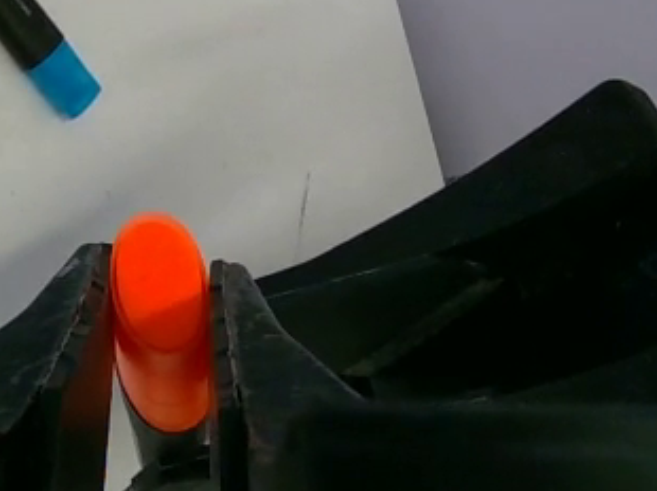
[INFO] camera-nearest of pixel <327, 335> and pixel <249, 362>: Pixel <249, 362>.
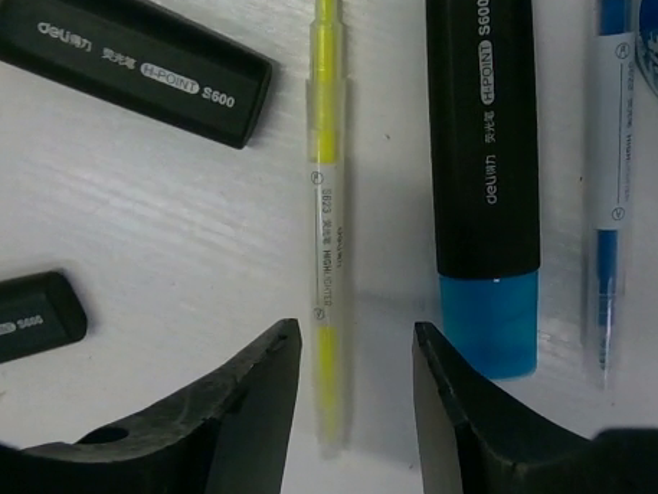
[INFO] camera-nearest of pixel <422, 285> and pixel <544, 95>: Pixel <544, 95>.
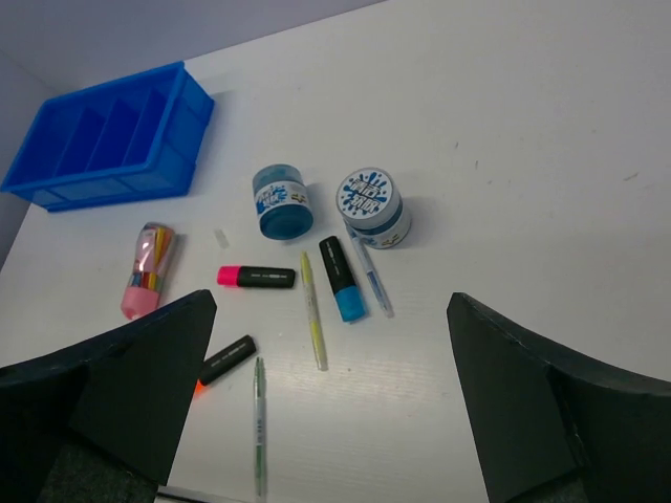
[INFO] camera-nearest of pixel <377, 399> and pixel <517, 45>: Pixel <377, 399>.
